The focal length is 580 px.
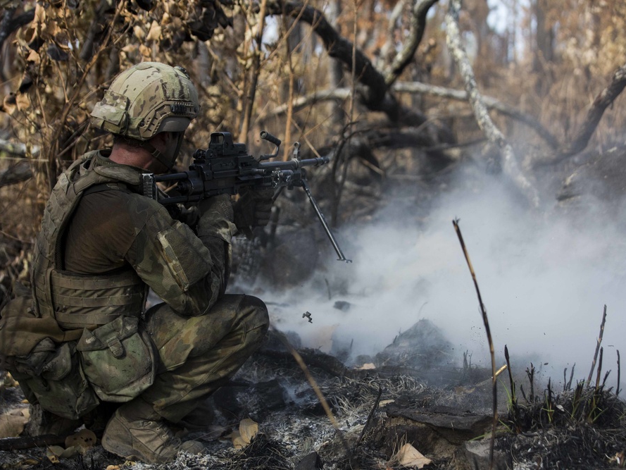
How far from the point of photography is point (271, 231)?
5322 millimetres

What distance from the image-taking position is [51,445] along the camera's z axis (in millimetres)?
2907

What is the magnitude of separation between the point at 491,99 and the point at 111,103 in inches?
235

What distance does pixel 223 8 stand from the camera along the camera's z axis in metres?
4.35

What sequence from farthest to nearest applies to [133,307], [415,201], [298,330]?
[415,201] > [298,330] > [133,307]

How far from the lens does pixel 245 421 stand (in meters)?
3.02

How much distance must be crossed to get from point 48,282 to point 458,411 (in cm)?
200

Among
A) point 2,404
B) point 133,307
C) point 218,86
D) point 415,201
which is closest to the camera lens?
point 133,307

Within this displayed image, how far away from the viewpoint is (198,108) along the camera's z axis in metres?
2.94

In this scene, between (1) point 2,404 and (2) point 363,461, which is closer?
(2) point 363,461

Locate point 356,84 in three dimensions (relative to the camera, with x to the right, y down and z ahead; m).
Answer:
(0.44, -1.52, 5.83)

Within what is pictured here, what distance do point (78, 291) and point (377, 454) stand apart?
1.57m

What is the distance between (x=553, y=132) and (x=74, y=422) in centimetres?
739

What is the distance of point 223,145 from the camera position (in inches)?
123

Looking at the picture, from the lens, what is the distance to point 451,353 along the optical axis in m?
3.53

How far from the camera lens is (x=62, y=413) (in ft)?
9.15

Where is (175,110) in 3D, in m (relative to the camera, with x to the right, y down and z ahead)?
(-0.65, -0.59, 2.79)

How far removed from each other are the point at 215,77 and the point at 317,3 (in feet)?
7.26

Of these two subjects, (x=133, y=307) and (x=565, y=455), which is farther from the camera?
(x=133, y=307)

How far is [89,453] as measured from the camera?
289 centimetres

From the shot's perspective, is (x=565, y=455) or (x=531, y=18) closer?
(x=565, y=455)

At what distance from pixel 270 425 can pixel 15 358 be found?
50.2 inches

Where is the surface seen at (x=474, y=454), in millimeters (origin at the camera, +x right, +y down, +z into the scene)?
(651, 884, 2330)
